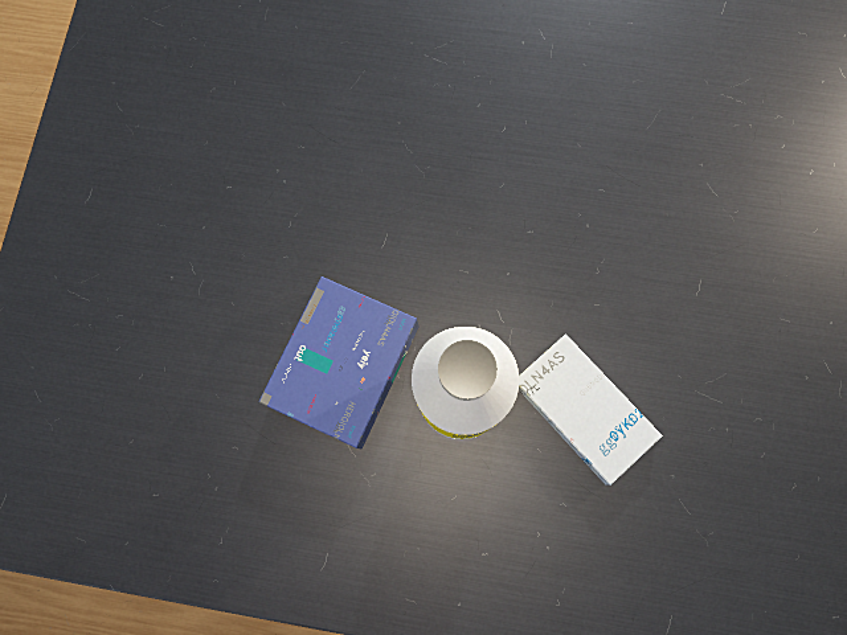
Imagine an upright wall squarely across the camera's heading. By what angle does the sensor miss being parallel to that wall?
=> Approx. 78°
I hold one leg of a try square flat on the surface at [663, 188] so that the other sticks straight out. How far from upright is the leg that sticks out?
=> Approx. 0°
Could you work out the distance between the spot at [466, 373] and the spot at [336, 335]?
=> Approx. 149 mm
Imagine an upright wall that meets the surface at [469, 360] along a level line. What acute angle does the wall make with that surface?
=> Approx. 90°
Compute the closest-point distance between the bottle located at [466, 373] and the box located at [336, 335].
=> Approx. 18 mm
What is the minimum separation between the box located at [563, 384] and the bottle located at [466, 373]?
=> Approx. 7 mm
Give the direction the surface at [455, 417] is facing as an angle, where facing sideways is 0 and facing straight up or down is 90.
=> Approx. 31°
